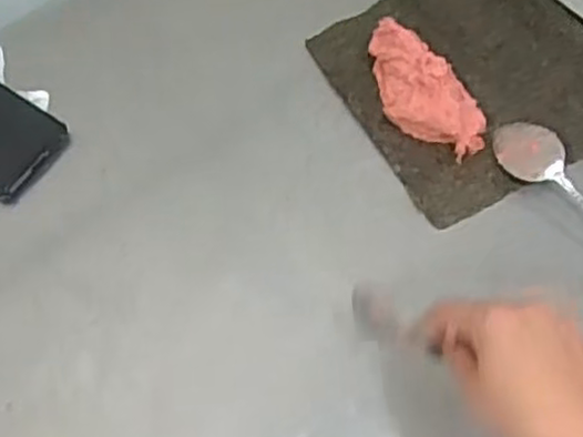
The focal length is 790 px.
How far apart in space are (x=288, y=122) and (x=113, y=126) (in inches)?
5.45

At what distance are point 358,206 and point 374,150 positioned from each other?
0.049 meters

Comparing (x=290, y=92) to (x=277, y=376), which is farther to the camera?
(x=290, y=92)

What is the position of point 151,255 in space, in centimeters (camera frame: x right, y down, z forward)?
(-10.2, 2.7, 57.2)

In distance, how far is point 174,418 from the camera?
20.29 inches

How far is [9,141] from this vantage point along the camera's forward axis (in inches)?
24.07

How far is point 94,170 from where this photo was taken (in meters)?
0.604

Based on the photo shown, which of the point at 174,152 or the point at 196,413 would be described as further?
the point at 174,152

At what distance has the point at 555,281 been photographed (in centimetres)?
54.8

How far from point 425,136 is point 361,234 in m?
0.091

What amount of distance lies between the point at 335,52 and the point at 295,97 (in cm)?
4.9

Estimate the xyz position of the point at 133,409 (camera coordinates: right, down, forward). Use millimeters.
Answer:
(-104, 126, 520)

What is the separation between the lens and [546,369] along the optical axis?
390mm

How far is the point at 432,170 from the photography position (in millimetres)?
586

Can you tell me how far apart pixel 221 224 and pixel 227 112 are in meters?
0.099

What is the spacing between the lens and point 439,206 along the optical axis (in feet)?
1.876

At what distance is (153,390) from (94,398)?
0.040 m

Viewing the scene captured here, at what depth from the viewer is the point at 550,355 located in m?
0.395

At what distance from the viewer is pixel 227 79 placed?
0.642m

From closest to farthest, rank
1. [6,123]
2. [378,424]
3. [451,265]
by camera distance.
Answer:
[378,424] < [451,265] < [6,123]

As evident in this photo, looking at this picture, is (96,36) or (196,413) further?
(96,36)

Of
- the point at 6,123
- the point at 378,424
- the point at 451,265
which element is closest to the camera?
the point at 378,424

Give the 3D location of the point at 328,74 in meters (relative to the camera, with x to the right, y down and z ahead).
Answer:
(0.029, -0.114, 0.628)
